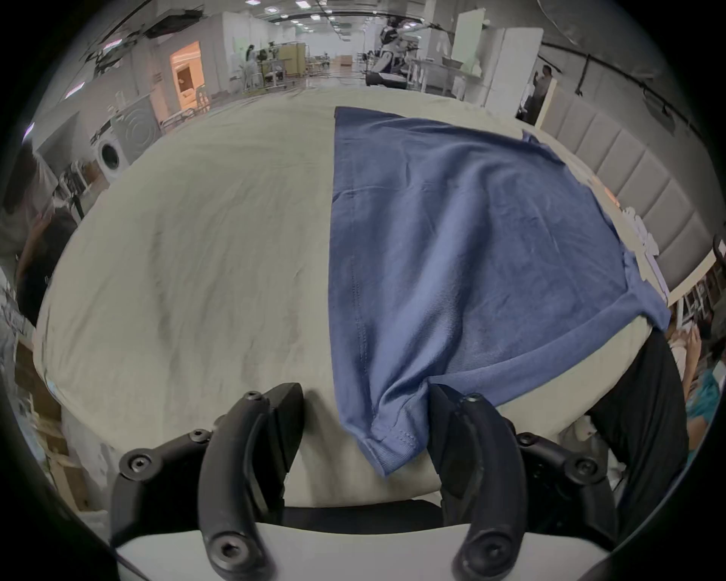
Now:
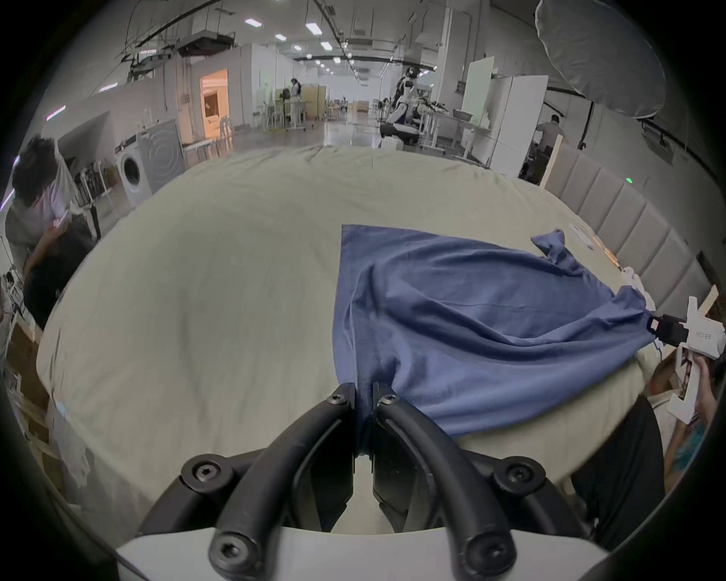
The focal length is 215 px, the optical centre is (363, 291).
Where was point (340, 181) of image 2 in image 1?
[324, 107]
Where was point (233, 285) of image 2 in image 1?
[211, 192]
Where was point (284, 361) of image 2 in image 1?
[261, 242]
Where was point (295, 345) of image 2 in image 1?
[275, 225]
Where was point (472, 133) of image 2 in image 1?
[463, 81]
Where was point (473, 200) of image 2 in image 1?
[465, 123]
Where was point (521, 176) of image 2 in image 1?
[516, 123]
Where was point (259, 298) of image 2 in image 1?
[238, 195]
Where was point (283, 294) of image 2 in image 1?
[263, 187]
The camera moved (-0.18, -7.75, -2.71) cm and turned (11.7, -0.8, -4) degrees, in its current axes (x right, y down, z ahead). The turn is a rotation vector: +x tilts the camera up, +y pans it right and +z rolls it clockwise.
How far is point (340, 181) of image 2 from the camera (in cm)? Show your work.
Match in image 1: (324, 107)
Lens distortion: too large to triangulate
Depth ~ 49.0 cm
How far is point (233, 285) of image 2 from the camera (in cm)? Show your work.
Match in image 1: (211, 192)
Lens distortion: too large to triangulate
Depth ~ 24.3 cm
